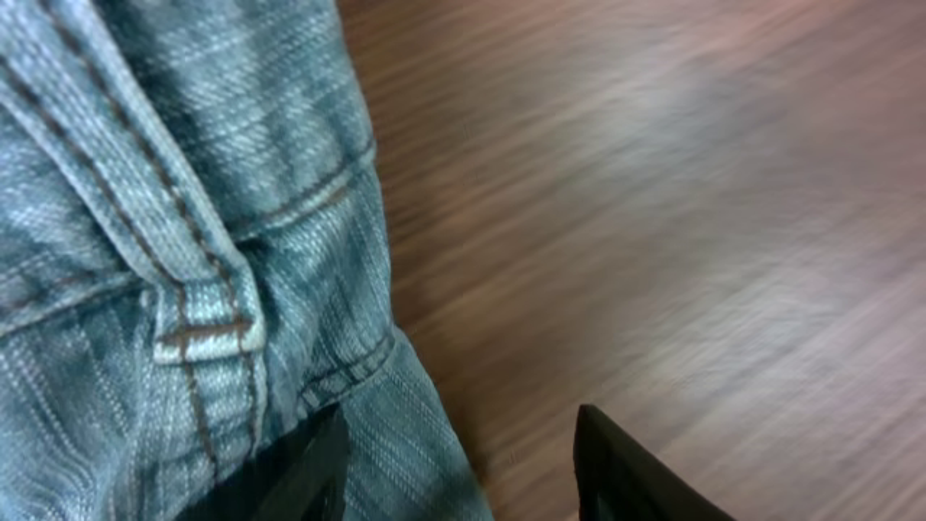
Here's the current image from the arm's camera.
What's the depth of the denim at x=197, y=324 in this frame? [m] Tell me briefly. Its depth is about 0.100 metres.
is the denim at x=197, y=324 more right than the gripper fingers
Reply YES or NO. NO.
